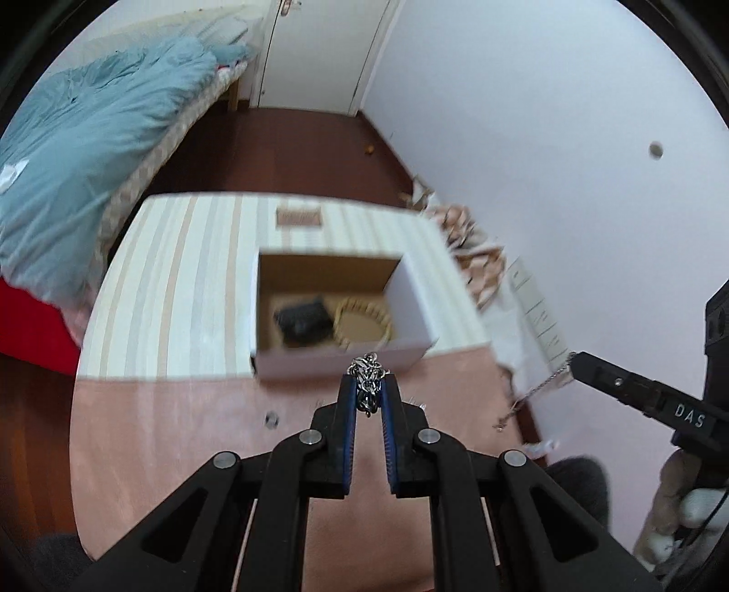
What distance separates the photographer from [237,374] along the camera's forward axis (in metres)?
0.267

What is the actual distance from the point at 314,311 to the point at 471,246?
773mm

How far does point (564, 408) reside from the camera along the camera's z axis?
66.8 cm

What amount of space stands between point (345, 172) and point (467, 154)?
26.99 inches

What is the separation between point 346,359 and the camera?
26.5 cm

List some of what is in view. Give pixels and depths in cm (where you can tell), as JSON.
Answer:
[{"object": "open white box", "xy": [410, 301], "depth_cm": 32.1}, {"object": "tabletop", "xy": [182, 433], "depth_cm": 21.3}, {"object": "striped cloth", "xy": [182, 273], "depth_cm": 30.7}, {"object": "pale beaded ring", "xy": [365, 321]}, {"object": "bunched silver chain", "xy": [367, 375]}]

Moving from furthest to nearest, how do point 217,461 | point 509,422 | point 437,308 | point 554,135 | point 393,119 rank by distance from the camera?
point 393,119 → point 554,135 → point 437,308 → point 509,422 → point 217,461

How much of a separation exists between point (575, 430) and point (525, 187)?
2.617 ft

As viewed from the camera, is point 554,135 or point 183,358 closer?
point 183,358

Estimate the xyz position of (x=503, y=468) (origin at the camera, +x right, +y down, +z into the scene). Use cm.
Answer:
(3.8, 4.4, 6.1)

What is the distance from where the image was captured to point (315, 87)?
173.2 cm

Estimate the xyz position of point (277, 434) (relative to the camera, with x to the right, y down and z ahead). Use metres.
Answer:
(-0.088, 0.124, 0.246)

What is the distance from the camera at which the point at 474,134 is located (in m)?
0.936

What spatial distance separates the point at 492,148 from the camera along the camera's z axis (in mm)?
863

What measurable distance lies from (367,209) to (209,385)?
1.289ft

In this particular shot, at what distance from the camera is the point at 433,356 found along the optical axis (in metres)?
0.355

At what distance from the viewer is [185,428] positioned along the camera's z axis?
0.711 feet

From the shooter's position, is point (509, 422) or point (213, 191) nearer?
point (509, 422)
